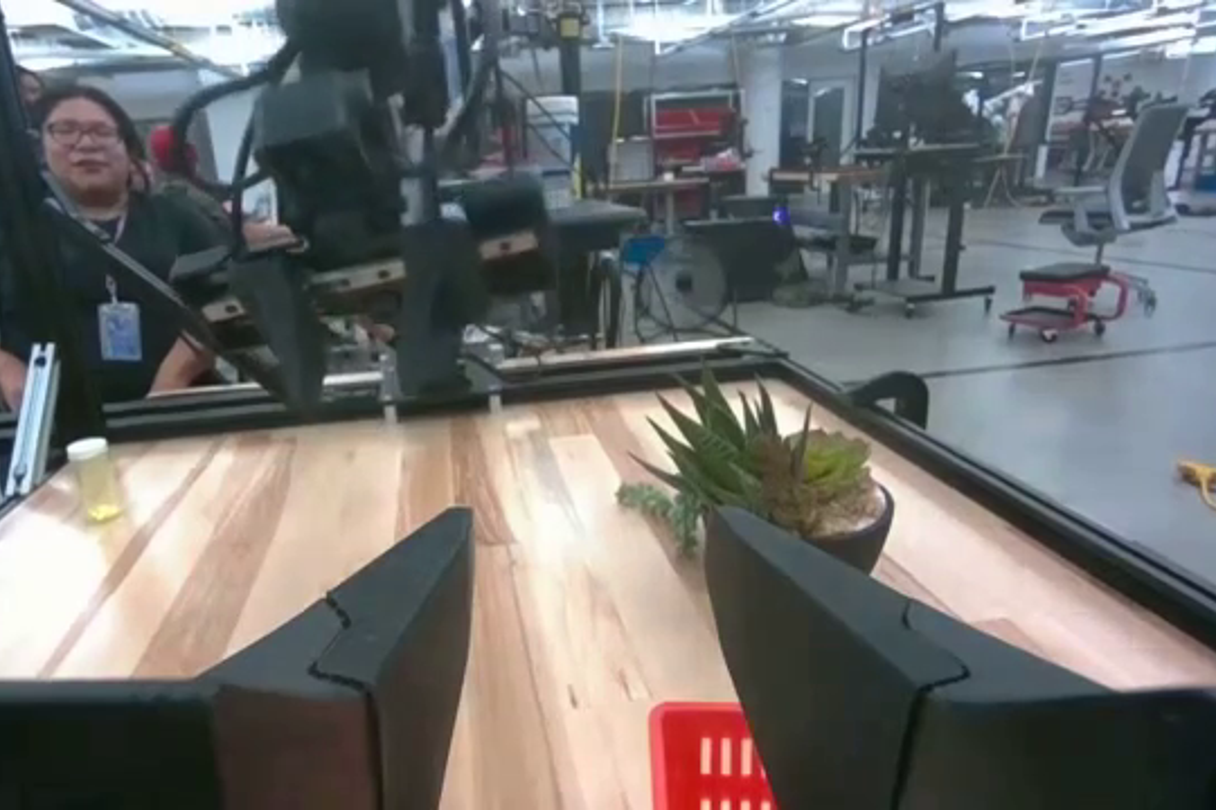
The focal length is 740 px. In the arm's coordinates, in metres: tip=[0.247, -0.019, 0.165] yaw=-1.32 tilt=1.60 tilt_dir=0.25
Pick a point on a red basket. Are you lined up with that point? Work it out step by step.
Red basket: at (708, 768)
Going straight down, the gripper lands: below the picture
Error right in the picture ≈ 0.052 m
Error up in the picture ≈ 0.107 m
Picture right, in the arm's axes = (cos(yaw), sin(yaw)) = (cos(-1.32), sin(-1.32)) = (0.248, -0.969)
Picture up, in the arm's axes = (-sin(yaw), cos(yaw)) = (0.969, 0.248)
Move = error right × picture right + error up × picture up = 0.052 × (0.248, -0.969) + 0.107 × (0.969, 0.248) = (0.117, -0.024) m
New position = tip + move = (0.247, -0.019) + (0.117, -0.024) = (0.364, -0.043) m
Distance to move = √(0.117² + (-0.024)²) = 0.119 m
Lined up (within 0.02 m)? 0.119 ≥ 0.02, so no
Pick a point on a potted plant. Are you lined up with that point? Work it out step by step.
Potted plant: at (793, 475)
Going straight down, the gripper lands: below the picture
Error right in the picture ≈ 0.127 m
Error up in the picture ≈ 0.247 m
Picture right, in the arm's axes = (cos(yaw), sin(yaw)) = (cos(-1.32), sin(-1.32)) = (0.248, -0.969)
Picture up, in the arm's axes = (-sin(yaw), cos(yaw)) = (0.969, 0.248)
Move = error right × picture right + error up × picture up = 0.127 × (0.248, -0.969) + 0.247 × (0.969, 0.248) = (0.271, -0.062) m
New position = tip + move = (0.247, -0.019) + (0.271, -0.062) = (0.518, -0.081) m
Distance to move = √(0.271² + (-0.062)²) = 0.278 m
Lined up (within 0.02 m)? 0.278 ≥ 0.02, so no
